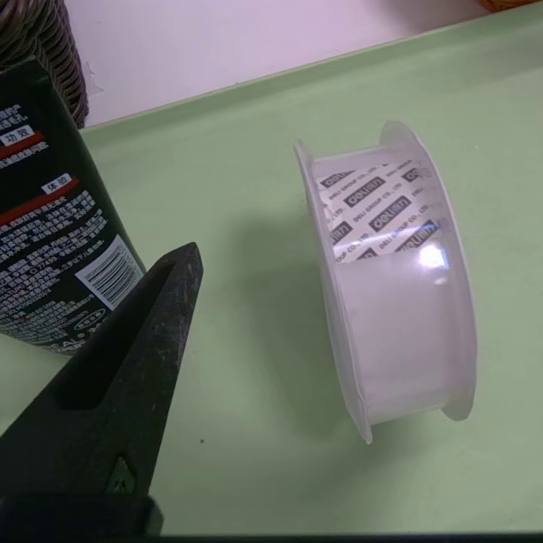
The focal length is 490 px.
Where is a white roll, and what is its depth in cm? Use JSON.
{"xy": [391, 295], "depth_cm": 12.7}
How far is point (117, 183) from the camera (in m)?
0.261
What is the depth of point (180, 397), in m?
0.211
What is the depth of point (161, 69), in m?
0.304
